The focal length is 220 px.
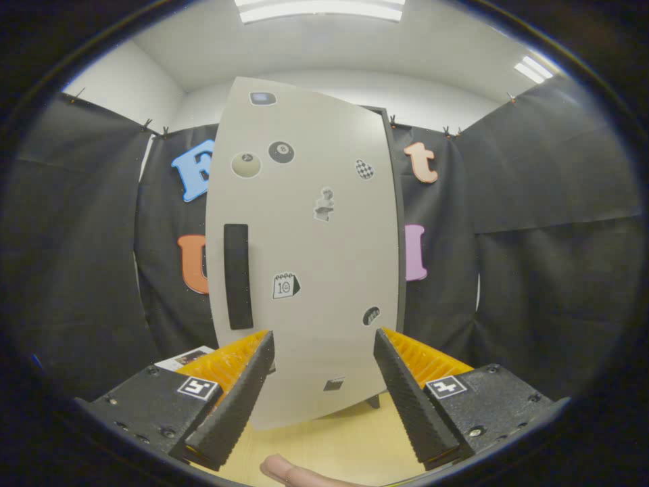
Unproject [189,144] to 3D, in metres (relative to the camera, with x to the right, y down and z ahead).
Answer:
(-0.722, -0.619, 0.886)

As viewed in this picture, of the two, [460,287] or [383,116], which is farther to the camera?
[460,287]

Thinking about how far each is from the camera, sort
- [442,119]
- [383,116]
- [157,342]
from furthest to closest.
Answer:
1. [442,119]
2. [157,342]
3. [383,116]

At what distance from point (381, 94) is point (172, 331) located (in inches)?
83.26

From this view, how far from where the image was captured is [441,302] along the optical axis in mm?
984

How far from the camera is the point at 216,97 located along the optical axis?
1.233 meters

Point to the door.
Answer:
[312, 270]

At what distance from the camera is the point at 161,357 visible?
732 mm

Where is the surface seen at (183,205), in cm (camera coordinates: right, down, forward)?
(-65.7, -20.8, 85.0)

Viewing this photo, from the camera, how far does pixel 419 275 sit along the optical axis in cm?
99.4

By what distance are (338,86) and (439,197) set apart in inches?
46.44

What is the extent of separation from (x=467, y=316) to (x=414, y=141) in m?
1.169

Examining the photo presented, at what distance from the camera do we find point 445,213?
3.341ft

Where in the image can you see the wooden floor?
(346,439)

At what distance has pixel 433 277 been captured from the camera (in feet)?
3.264

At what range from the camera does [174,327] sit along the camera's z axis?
30.37 inches

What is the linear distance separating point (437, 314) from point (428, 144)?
1.084m

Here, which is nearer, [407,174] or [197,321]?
[197,321]

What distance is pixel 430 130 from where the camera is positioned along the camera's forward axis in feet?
3.383
